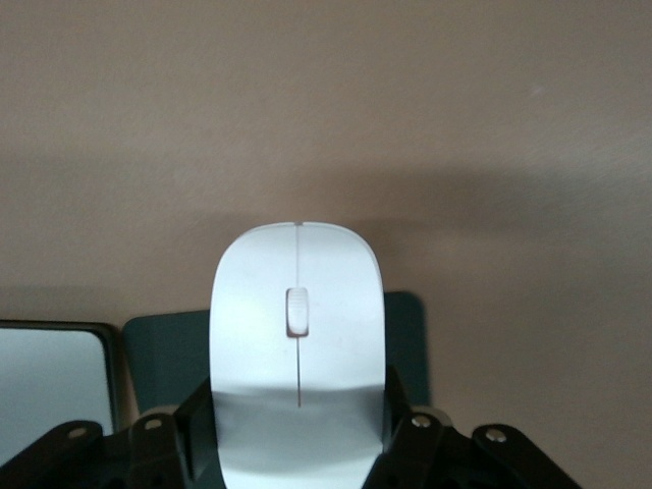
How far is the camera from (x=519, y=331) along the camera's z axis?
206 millimetres

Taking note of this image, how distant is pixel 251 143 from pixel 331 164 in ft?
0.135

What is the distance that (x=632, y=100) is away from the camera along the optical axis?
0.184m

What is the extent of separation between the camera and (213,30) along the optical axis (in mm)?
186

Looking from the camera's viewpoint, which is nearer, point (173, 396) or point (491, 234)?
point (491, 234)

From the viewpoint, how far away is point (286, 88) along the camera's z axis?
190 mm

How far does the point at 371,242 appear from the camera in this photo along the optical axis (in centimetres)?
20.1

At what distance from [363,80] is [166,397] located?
0.199 meters

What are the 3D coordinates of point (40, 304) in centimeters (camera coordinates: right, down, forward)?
(-15.8, 3.0, 21.4)

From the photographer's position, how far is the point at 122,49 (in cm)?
18.9

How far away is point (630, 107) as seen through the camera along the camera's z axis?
0.185 meters

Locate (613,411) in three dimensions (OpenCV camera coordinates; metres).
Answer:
(0.154, 0.088, 0.212)

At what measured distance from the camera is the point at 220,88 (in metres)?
0.191

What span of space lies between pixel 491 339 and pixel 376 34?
0.163m

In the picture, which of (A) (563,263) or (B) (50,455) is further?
(A) (563,263)

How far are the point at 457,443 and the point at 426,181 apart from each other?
122 millimetres

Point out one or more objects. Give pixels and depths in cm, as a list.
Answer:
- white mouse (297, 345): 12.2 cm

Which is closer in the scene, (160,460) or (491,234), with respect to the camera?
(160,460)
